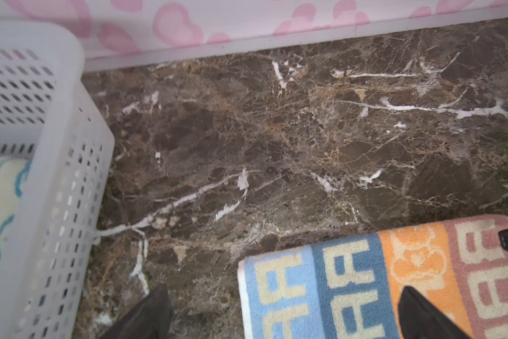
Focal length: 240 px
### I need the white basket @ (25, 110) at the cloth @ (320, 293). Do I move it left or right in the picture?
right

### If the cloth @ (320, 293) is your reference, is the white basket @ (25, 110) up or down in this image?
up

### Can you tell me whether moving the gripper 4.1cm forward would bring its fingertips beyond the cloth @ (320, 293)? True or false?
false

